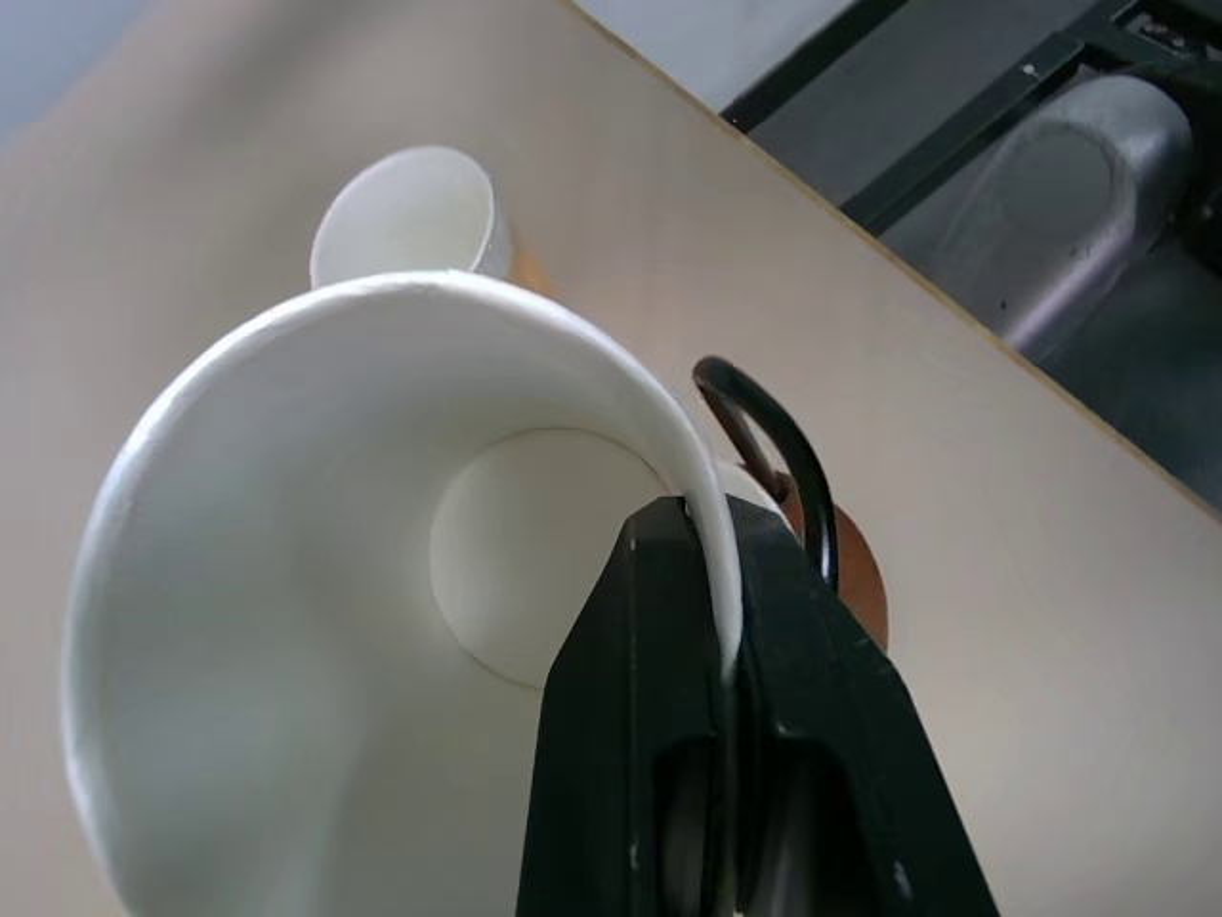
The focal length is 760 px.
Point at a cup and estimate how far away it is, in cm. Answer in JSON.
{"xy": [354, 526], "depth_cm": 11.9}
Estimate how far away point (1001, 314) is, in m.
0.417
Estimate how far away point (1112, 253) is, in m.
0.373
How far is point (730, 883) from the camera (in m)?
0.064
